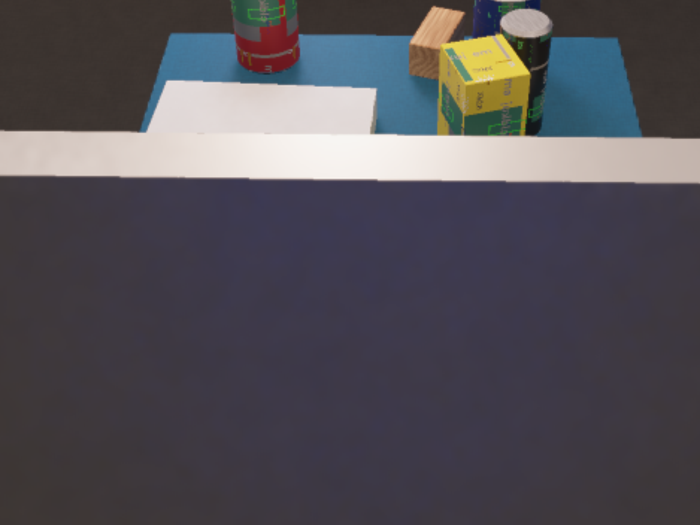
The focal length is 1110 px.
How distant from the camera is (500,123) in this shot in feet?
3.524

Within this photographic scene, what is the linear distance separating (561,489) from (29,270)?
0.640 ft

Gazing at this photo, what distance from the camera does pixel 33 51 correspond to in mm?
2829

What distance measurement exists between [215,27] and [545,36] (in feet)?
6.270

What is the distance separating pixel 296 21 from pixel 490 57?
298 mm

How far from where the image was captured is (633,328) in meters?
0.332

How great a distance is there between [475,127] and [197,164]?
789 millimetres

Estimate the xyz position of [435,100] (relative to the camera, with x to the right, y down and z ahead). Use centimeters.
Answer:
(9.6, -18.3, 124.9)

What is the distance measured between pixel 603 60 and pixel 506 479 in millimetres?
1000

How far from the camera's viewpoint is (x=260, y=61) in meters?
1.280

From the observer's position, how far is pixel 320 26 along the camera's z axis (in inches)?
113.84

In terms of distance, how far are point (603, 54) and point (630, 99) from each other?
3.75 inches

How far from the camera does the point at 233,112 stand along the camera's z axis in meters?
1.176

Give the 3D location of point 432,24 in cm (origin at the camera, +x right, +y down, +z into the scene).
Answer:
(9.6, -27.8, 128.7)

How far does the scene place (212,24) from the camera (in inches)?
114.48

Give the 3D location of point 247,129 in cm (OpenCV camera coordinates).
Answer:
(-10.7, -13.9, 115.4)

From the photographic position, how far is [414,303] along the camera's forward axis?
329 mm

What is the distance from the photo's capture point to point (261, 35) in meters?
1.255
